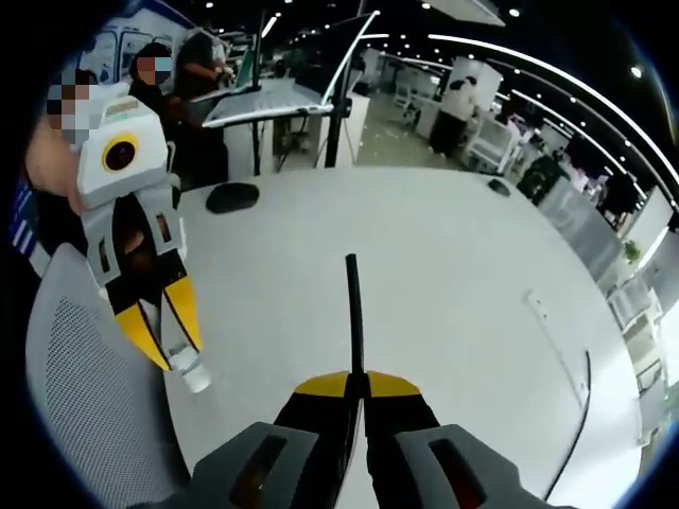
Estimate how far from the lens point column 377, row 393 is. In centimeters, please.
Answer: 7.8 centimeters
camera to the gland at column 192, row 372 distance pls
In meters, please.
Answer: 0.104 meters
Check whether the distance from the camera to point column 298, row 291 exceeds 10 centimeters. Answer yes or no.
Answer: Yes
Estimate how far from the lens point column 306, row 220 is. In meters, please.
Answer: 0.362 meters
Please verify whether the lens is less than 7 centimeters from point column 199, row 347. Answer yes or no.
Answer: No
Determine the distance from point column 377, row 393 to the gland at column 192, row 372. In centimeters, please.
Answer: 11.5 centimeters
